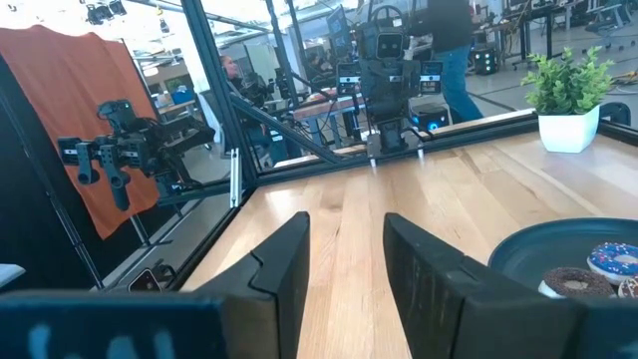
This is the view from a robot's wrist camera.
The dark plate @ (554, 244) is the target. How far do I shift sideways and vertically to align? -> right 234 millimeters and down 122 millimeters
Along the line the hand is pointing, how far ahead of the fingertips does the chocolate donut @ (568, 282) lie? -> 127 millimeters
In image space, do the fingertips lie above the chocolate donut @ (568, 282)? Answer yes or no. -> yes
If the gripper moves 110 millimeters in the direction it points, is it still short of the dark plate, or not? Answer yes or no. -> yes
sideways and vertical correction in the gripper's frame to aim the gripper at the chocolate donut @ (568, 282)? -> right 202 millimeters and down 121 millimeters
